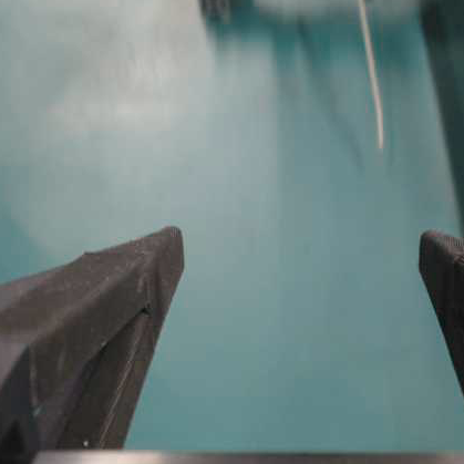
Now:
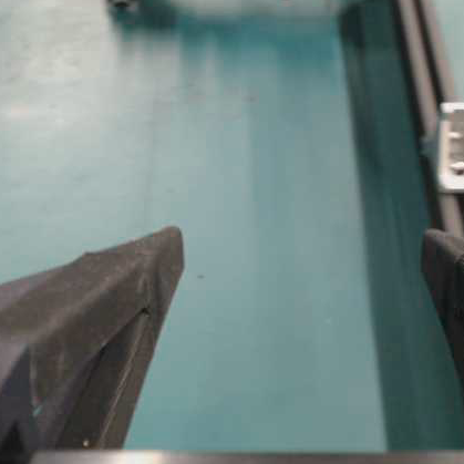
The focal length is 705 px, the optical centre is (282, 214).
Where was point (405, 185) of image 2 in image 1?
out of view
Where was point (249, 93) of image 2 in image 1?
[339, 89]
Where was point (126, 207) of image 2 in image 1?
[232, 199]
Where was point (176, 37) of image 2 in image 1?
[266, 41]
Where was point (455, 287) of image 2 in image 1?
on the gripper
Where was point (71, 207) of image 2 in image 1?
[182, 201]
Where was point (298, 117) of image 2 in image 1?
[387, 108]
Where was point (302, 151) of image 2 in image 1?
[393, 139]
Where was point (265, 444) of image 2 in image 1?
[375, 408]
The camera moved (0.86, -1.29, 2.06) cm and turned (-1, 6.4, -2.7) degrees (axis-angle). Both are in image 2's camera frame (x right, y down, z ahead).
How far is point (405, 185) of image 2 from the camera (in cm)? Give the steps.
In image 1: out of view, so can't triangulate
Estimated depth ≈ 35.1 cm
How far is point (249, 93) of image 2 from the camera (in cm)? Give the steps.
In image 1: (339, 89)
Lens distortion: small
Without the rotation = (339, 89) rotated by (1, -6.4, 2.7) degrees = (266, 78)
Disparity in x = 266 - 249 = 17 px
Pixels from centre = 266 - 282 = -16 px
Depth = (focal length · move right - pixels from centre · move ahead) / disparity = (705 · 0.86 - (-16) · 2.06) / 17 = (606.3 - (-32.96)) / 17 = 639.26 / 17 = 37.6 cm
